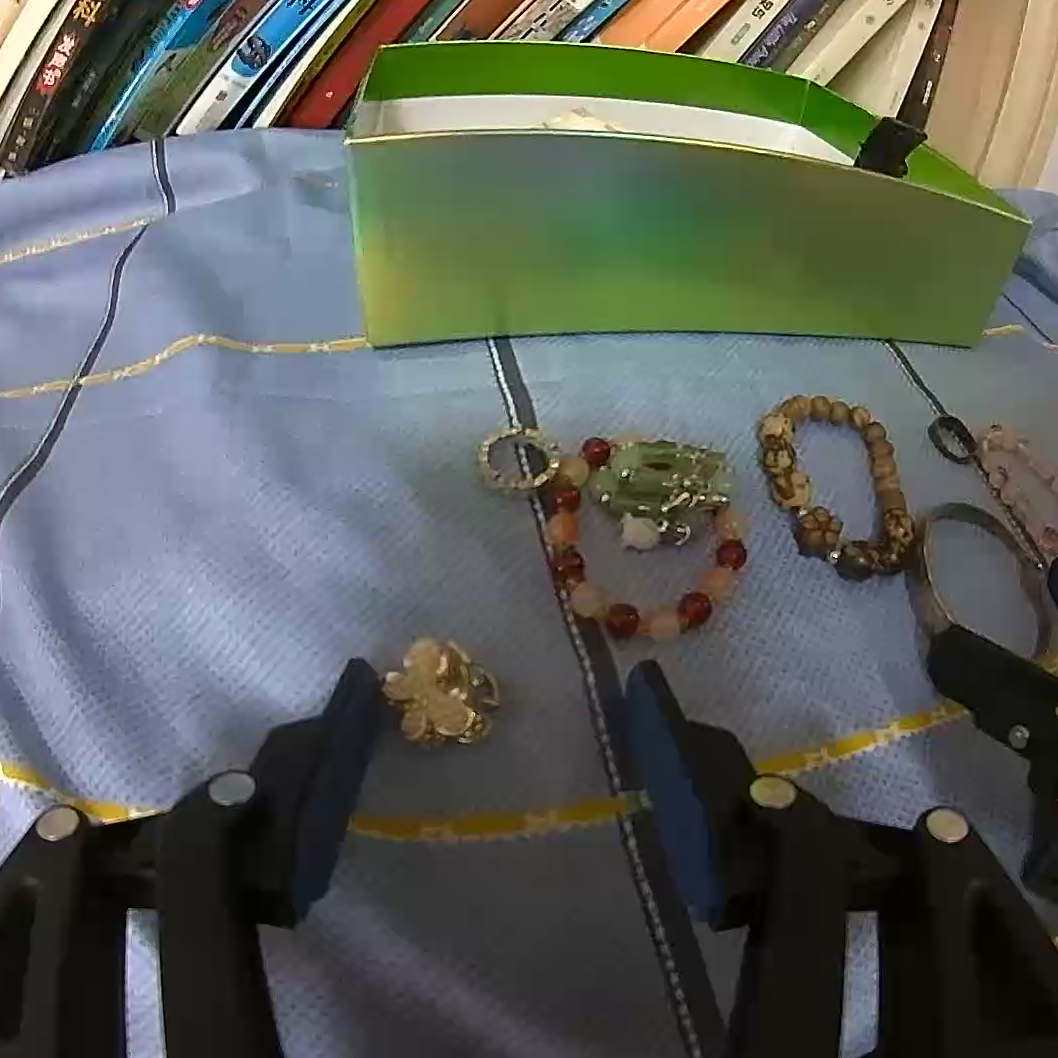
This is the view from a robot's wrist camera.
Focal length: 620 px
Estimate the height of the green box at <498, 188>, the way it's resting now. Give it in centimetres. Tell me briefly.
As it sits, the green box at <498, 188> is 7.4cm tall.
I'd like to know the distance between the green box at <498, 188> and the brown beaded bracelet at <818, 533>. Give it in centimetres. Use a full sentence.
The straight-line distance between the green box at <498, 188> and the brown beaded bracelet at <818, 533> is 13.0cm.
